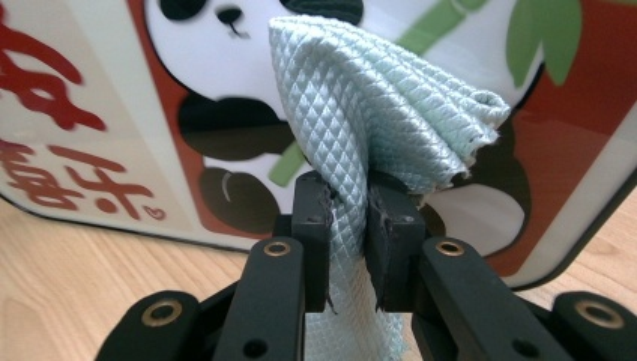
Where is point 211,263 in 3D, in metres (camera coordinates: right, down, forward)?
(-0.058, 0.046, 0.178)

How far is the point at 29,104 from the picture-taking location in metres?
0.131

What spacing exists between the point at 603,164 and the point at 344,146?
0.078 metres

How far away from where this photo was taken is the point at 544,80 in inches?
3.27

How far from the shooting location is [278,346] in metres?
0.047

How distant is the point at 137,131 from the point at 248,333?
0.106m

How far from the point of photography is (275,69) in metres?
0.079

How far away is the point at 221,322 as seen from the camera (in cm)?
6.6

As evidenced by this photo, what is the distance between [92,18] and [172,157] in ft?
0.174

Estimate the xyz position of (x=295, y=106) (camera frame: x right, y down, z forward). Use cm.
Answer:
(-0.5, -1.8, 8.1)

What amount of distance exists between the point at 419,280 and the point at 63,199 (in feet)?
0.644

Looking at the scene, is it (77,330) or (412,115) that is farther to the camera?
(77,330)

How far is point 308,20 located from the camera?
7.2 cm

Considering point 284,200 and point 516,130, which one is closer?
point 516,130

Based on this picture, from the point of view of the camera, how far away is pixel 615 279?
0.143 m

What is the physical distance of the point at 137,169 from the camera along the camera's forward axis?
5.65 inches

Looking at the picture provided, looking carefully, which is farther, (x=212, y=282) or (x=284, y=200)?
(x=212, y=282)

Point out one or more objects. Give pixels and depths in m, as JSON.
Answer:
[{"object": "quilted cloth", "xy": [376, 122], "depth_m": 0.085}]
